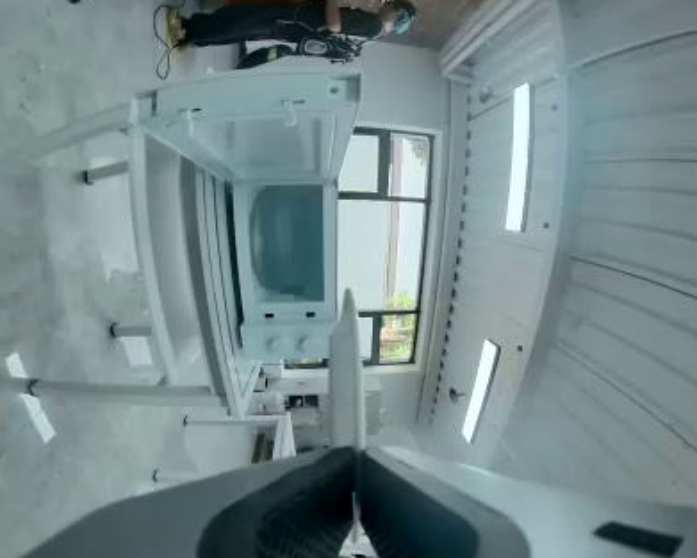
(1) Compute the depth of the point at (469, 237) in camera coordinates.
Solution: 3.15 m
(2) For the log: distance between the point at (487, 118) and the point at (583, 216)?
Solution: 1.76 m
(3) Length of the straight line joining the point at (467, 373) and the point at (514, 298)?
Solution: 1.25 m
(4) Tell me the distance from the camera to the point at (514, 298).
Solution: 2.33 m
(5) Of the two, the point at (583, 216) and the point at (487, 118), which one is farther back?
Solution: The point at (487, 118)
